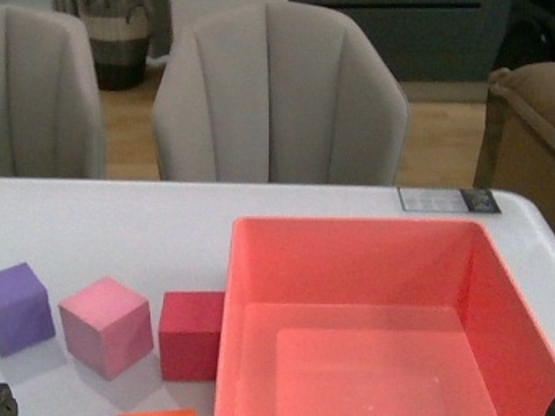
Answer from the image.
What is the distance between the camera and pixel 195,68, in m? 1.205 m.
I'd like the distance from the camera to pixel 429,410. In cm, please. 54.3 cm.
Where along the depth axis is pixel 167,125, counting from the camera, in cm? 114.4 cm.
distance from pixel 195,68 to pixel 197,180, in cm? 20.7 cm.
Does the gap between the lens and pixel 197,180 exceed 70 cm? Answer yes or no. Yes.
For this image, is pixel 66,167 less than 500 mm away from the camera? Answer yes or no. No.
